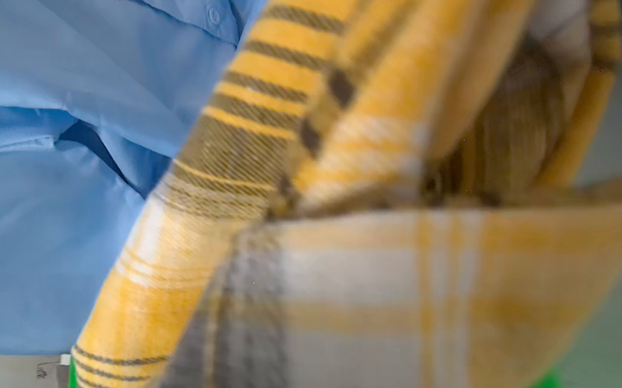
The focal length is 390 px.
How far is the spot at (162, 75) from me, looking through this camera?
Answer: I'd say 30.1cm.
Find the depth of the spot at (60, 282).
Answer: I'd say 22.9cm.
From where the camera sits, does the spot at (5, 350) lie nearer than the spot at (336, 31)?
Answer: No.
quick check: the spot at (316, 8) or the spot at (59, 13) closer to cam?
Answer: The spot at (316, 8) is the nearer one.
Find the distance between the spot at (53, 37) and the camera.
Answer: Roughly 22.7cm from the viewpoint.
